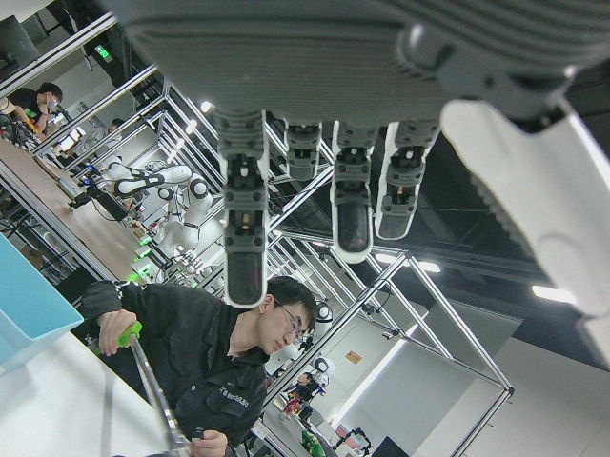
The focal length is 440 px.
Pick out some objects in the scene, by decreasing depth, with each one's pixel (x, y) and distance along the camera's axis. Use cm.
1. eyeglasses: [295, 321]; 132.0 cm
2. light blue plastic bin: [33, 314]; 67.7 cm

